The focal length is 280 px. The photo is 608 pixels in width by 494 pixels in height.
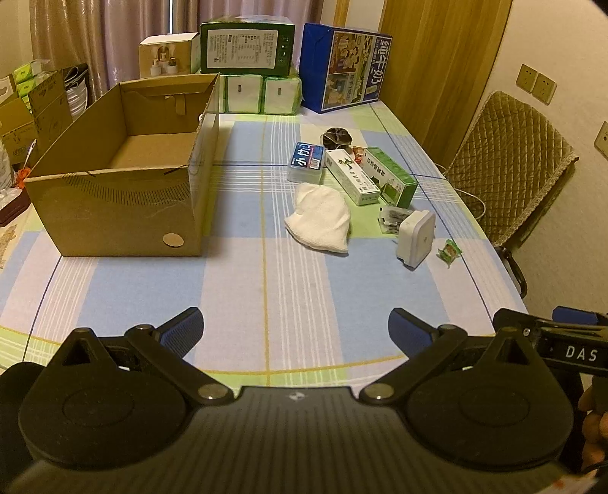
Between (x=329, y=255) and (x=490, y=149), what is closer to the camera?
(x=329, y=255)

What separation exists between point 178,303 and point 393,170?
369 mm

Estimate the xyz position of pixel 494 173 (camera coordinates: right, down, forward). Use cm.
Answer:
(69.9, -24.2, 80.6)

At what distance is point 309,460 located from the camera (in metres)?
0.04

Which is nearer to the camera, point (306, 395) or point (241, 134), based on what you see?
point (306, 395)

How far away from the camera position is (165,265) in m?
0.32

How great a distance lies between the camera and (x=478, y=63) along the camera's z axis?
29.91 inches

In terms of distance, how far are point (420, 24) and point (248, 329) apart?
98.8 cm

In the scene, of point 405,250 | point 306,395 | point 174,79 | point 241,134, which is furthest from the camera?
point 241,134

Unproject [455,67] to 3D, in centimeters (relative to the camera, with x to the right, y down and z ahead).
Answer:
(58.4, -64.0, 77.5)

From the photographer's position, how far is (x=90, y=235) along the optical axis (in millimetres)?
280

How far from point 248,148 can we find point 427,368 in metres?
0.53

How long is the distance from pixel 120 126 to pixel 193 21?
3.926 ft

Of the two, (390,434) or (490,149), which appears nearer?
(390,434)

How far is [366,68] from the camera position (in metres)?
0.68

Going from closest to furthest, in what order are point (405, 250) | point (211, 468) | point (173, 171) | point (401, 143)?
point (211, 468) → point (173, 171) → point (405, 250) → point (401, 143)

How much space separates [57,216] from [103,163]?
215 millimetres

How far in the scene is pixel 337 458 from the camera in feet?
0.13

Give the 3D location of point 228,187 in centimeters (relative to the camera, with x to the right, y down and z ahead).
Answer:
(-10.9, -8.8, 44.4)

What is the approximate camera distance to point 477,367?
6.1 centimetres

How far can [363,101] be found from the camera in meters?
0.77

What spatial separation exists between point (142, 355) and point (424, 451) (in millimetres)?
77

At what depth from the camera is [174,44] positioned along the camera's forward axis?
0.50 metres
